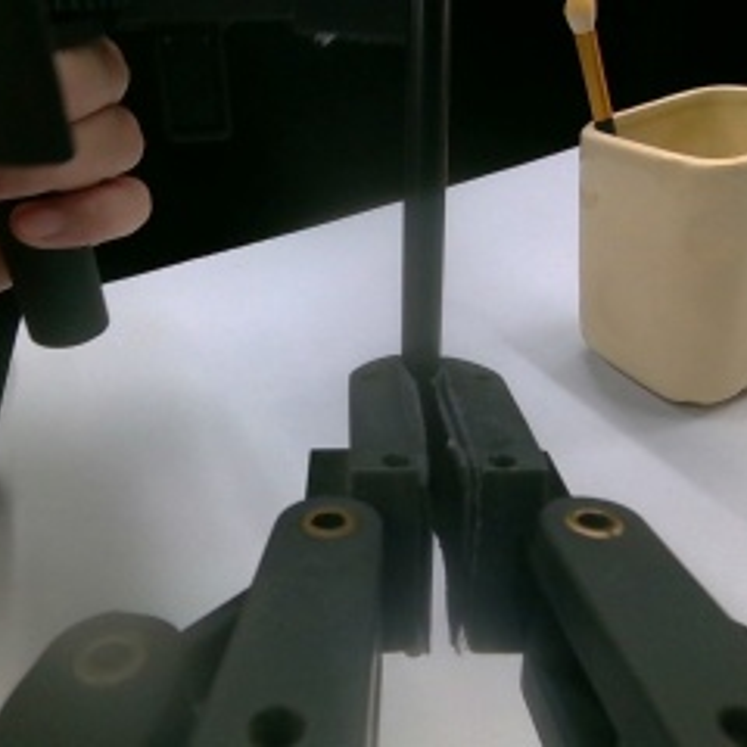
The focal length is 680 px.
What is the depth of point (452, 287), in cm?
42.1
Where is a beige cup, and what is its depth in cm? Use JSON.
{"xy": [714, 234], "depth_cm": 23.9}
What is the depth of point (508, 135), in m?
0.857
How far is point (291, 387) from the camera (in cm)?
35.8
